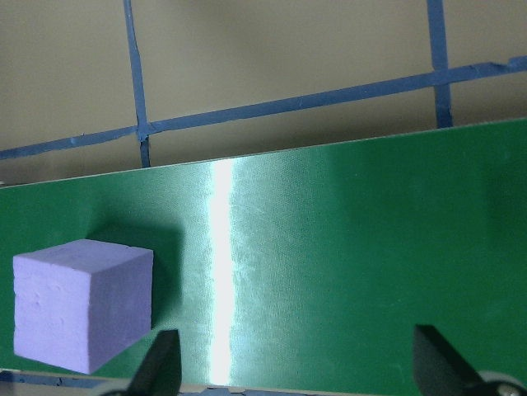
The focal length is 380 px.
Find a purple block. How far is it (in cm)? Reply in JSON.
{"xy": [83, 290], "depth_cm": 21.2}
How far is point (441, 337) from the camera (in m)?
0.133
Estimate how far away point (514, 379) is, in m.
0.199
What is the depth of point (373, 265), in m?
0.218
